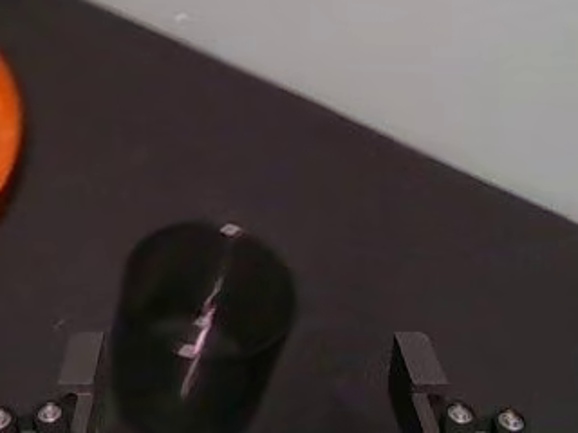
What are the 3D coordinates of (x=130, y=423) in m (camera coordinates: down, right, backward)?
(0.078, -0.060, -0.275)

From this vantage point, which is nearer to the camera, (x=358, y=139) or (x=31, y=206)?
(x=31, y=206)

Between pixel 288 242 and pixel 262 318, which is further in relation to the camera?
pixel 288 242

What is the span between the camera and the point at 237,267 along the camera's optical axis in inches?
11.55

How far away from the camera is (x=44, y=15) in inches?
19.20

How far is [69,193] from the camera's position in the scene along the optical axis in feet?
1.18

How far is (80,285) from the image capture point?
31.7cm

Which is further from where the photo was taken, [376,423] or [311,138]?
[311,138]

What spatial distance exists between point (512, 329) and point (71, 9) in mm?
367

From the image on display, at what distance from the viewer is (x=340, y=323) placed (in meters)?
0.34

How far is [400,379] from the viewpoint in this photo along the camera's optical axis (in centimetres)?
17.8

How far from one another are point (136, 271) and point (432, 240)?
7.76 inches

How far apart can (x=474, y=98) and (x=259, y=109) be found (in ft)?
0.45

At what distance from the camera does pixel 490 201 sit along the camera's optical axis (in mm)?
451

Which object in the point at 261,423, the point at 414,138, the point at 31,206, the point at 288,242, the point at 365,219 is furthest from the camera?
the point at 414,138

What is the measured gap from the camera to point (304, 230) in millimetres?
385

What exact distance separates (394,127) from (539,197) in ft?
0.34

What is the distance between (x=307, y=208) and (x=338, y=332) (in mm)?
85

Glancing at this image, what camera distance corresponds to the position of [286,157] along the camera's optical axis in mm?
430

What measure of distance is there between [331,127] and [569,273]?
0.17 meters

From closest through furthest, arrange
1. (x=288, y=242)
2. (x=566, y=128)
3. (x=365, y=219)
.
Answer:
(x=288, y=242) → (x=365, y=219) → (x=566, y=128)

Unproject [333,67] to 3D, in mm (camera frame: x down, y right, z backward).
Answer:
(-102, 30, -483)

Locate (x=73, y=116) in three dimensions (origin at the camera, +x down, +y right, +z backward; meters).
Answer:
(-0.059, -0.128, -0.408)
